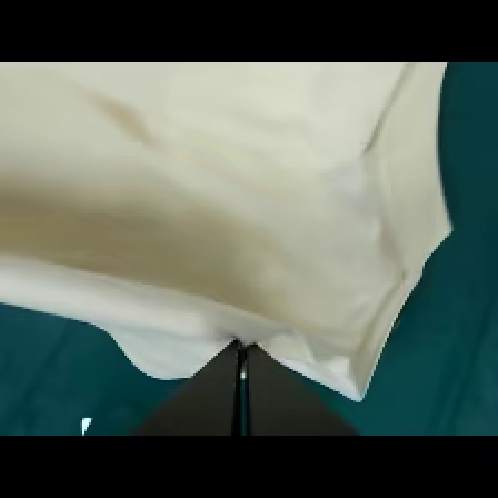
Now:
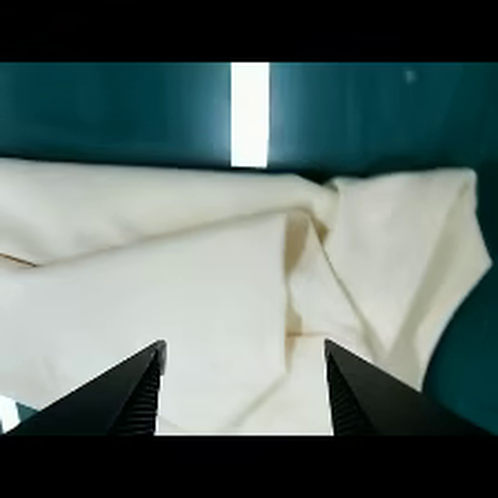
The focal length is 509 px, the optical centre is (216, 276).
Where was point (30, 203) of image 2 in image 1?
out of view
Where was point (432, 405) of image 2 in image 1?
on the gripper
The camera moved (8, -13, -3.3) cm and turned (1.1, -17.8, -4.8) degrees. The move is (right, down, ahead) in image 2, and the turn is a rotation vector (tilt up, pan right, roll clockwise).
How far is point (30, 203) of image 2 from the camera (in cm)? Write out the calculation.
Same point in image 1: out of view, so can't triangulate
Depth ≈ 31.6 cm
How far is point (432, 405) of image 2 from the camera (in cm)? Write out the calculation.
Same point in image 1: it moves with the camera, so can't triangulate
Depth ≈ 11.6 cm
